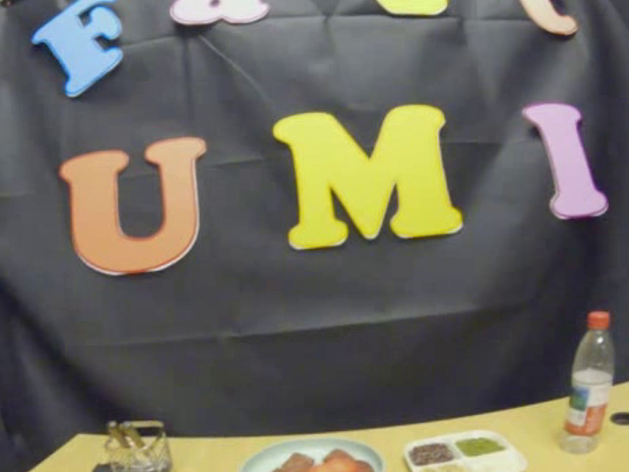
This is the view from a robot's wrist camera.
closer one? the divided white tray @ (465,460) / the spot at pixel (314,63)
Format: JSON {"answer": "divided white tray @ (465,460)"}
Which would the camera see as farther away: the plastic bottle @ (590,384) or the spot at pixel (587,101)? Format: JSON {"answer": "spot at pixel (587,101)"}
How far is it from the plastic bottle @ (590,384) over to the divided white tray @ (465,460) in mm? Format: JSON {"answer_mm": 219}
Calculate the distance from the spot at pixel (314,63) to the spot at pixel (162,124). I need it in mm. Format: JSON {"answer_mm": 364}
